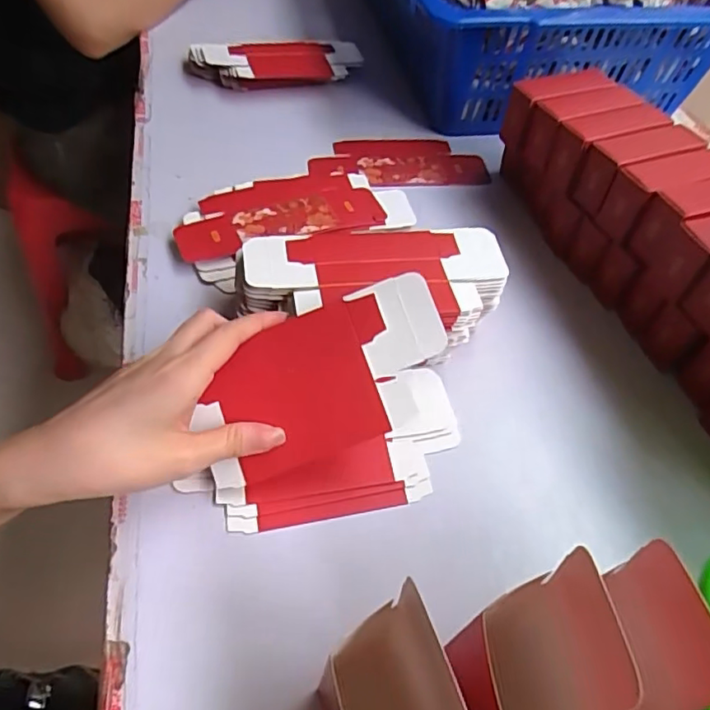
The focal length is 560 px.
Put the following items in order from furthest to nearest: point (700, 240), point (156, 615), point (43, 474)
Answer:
point (700, 240) → point (156, 615) → point (43, 474)

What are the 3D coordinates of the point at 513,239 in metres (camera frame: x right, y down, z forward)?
(0.142, -0.104, 0.499)

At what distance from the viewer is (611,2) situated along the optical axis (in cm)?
55.2

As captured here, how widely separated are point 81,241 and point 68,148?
17.8 centimetres

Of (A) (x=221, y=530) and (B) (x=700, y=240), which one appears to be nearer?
(A) (x=221, y=530)

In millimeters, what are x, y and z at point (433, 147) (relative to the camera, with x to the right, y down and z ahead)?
(83, -219, 583)

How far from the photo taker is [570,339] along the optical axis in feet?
1.458

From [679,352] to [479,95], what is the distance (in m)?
0.320

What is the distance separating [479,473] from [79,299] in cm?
91.7

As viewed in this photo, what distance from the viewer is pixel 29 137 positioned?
882 mm

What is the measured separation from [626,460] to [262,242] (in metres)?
0.298

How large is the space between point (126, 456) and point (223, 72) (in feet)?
1.542

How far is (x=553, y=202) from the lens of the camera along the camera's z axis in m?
0.474

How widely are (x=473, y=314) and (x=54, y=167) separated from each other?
82.2 centimetres

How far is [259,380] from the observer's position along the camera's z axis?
0.325 meters

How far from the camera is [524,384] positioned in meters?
0.424

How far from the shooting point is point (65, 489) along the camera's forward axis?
0.885 ft

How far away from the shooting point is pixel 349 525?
0.333 meters

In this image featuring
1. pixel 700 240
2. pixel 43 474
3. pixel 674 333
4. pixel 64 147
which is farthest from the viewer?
pixel 64 147

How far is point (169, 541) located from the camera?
320mm

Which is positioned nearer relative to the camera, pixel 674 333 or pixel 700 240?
pixel 700 240

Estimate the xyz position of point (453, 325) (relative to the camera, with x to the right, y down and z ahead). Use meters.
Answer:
(0.065, -0.020, 0.371)

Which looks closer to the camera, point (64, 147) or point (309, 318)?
point (309, 318)
